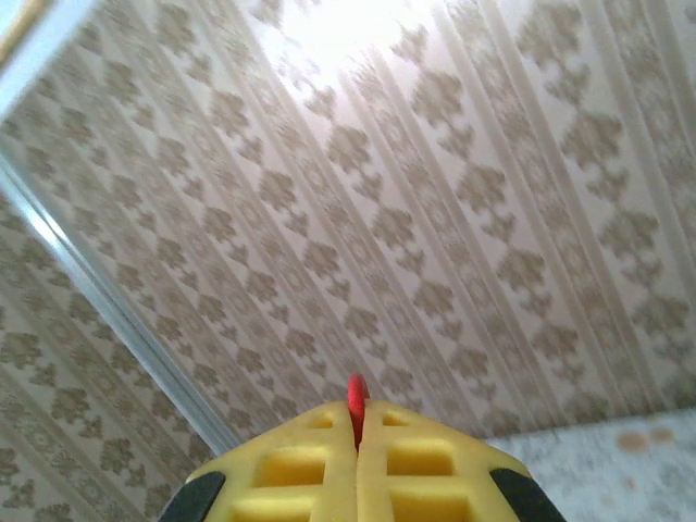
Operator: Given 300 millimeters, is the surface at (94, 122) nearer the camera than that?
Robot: no
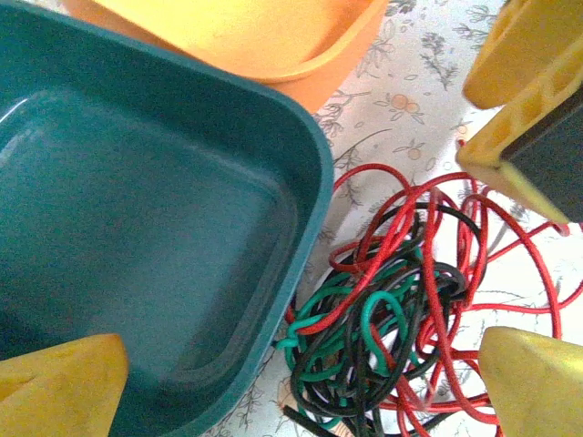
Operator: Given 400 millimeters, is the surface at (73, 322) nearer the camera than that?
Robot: yes
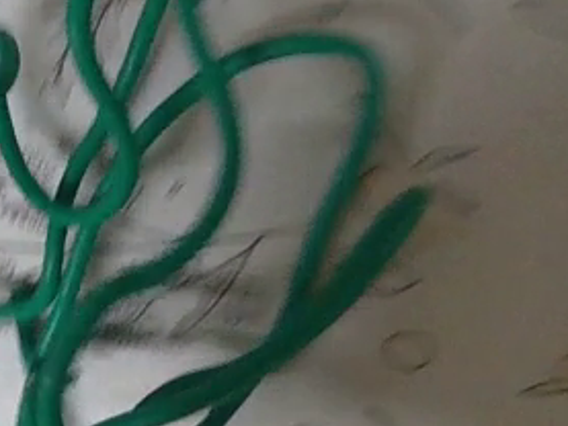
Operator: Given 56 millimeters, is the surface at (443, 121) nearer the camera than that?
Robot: no
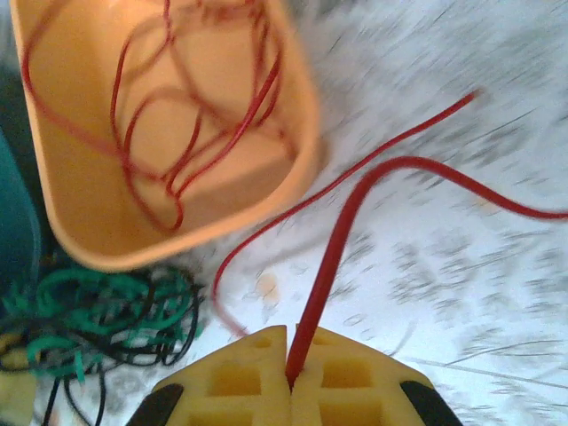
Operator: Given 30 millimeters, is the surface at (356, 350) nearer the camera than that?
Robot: no
